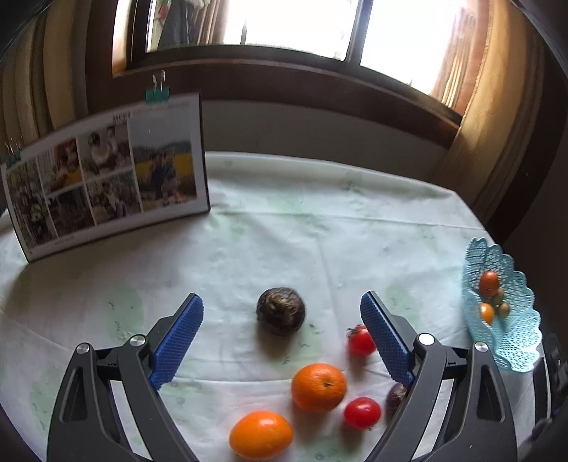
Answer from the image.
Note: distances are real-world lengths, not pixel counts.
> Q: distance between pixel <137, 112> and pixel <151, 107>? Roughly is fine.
16 millimeters
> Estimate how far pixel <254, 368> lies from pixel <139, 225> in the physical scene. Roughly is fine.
200 millimeters
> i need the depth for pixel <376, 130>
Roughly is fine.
595 millimeters
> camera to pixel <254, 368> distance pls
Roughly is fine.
146 millimeters
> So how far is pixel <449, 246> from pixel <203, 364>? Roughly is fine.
385 millimeters
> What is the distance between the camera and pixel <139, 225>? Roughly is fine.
219 millimeters
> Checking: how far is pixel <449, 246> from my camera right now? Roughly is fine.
289 millimeters
